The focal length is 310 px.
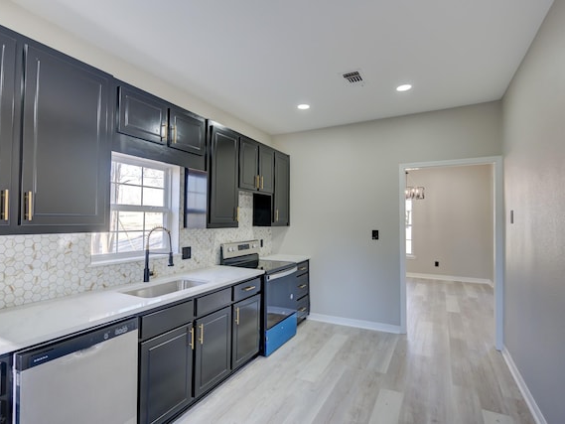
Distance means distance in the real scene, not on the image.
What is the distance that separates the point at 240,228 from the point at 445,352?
8.97 feet

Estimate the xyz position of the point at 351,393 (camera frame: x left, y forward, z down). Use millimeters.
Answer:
(-564, 2575, 1509)

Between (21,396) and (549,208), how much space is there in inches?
120

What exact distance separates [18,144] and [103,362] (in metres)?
1.24

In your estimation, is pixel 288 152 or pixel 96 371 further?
pixel 288 152

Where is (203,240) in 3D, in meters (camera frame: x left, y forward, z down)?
(0.88, 3.33, 0.31)

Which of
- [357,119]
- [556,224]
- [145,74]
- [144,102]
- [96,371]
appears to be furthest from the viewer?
[357,119]

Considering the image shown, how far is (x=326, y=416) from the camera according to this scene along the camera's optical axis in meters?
2.27

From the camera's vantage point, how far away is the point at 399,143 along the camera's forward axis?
157 inches

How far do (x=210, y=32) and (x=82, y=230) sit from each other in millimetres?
1593

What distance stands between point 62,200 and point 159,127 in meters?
0.95

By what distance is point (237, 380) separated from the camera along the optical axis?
2.70m

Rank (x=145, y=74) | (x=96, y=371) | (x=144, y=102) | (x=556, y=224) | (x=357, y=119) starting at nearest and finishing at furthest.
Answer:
(x=96, y=371), (x=556, y=224), (x=144, y=102), (x=145, y=74), (x=357, y=119)

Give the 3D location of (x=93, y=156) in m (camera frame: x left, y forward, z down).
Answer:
(1.21, 1.91, -0.36)

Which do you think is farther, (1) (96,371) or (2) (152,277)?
(2) (152,277)

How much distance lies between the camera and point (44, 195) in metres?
1.66

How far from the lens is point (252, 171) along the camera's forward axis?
3680mm

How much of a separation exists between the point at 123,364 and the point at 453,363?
301cm

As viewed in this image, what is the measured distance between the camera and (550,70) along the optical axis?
1.99m

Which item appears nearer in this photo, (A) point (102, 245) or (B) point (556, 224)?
(B) point (556, 224)

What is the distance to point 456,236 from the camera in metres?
6.96

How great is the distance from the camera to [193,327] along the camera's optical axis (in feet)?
7.43

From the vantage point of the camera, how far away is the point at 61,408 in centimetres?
142
